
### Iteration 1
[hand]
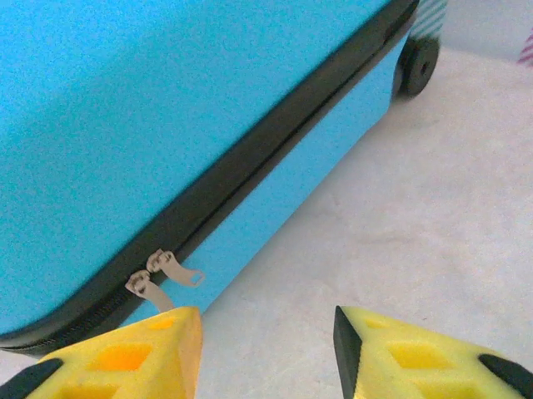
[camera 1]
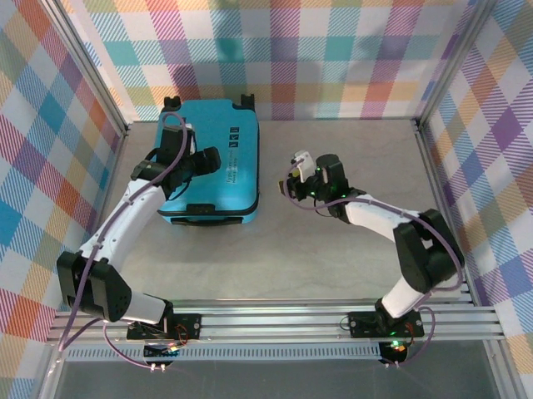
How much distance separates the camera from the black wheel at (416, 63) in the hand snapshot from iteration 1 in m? 0.296 meters

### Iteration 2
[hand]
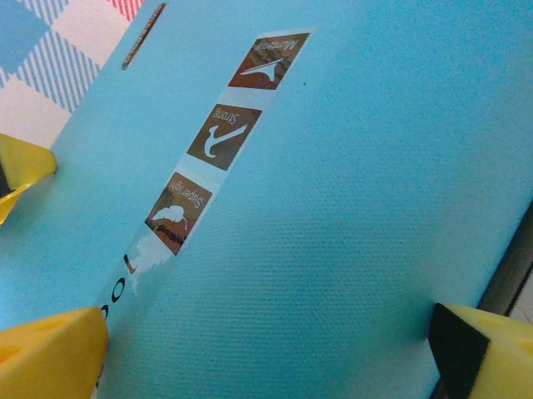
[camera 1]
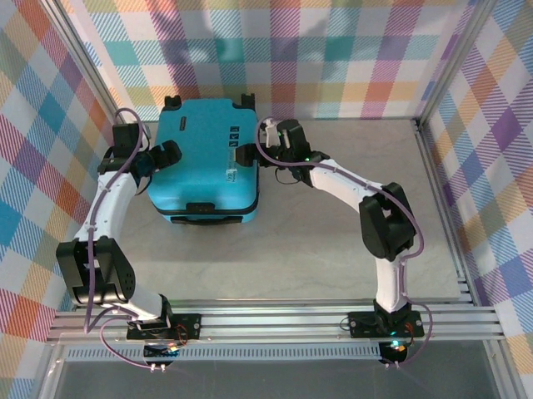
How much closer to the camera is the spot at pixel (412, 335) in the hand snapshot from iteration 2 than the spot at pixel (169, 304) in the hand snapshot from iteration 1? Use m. 0.094 meters

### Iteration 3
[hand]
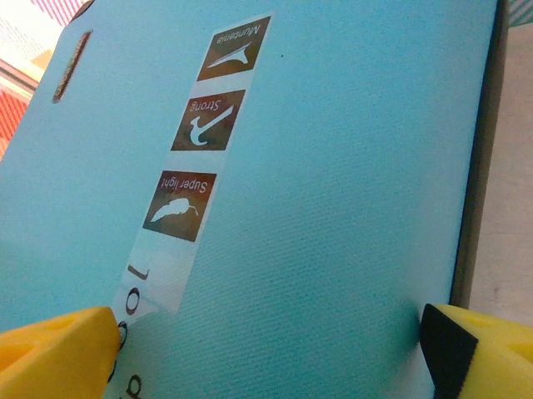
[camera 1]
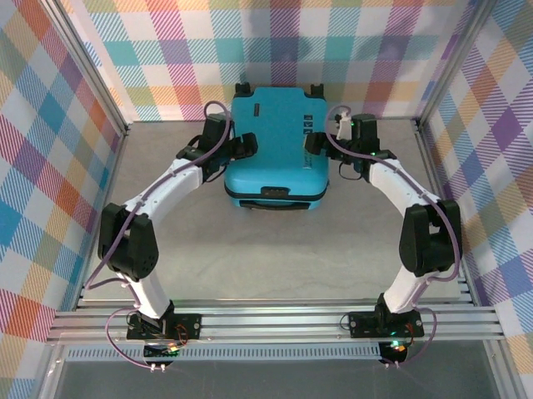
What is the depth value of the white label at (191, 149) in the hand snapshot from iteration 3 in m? 0.121 meters
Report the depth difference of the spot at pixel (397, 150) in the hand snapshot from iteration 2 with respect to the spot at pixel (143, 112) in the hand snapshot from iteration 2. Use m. -0.076 meters
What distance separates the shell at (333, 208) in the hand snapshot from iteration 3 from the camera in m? 0.092 meters
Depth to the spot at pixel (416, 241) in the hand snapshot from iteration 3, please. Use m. 0.095 meters
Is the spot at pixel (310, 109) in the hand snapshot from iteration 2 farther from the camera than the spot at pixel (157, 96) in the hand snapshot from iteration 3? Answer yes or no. no
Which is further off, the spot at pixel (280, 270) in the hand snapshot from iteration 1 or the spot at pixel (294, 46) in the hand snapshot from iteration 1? the spot at pixel (280, 270) in the hand snapshot from iteration 1
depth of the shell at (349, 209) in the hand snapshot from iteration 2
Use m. 0.087 meters
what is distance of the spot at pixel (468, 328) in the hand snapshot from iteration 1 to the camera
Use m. 0.208 meters
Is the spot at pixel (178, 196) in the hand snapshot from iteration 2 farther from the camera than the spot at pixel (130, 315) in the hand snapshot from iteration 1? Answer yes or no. no
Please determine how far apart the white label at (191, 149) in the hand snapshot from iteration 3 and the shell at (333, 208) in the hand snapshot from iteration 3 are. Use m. 0.058 meters
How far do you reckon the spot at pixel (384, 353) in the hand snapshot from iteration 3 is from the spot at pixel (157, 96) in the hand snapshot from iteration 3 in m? 0.134 meters
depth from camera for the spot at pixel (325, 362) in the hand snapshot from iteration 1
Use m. 0.214 meters
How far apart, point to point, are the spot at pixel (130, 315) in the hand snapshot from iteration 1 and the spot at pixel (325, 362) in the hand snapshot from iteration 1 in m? 0.127 meters
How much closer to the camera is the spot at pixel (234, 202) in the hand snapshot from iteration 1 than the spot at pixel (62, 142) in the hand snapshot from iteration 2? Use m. 0.053 meters
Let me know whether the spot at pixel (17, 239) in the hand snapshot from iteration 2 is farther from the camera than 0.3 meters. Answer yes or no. no
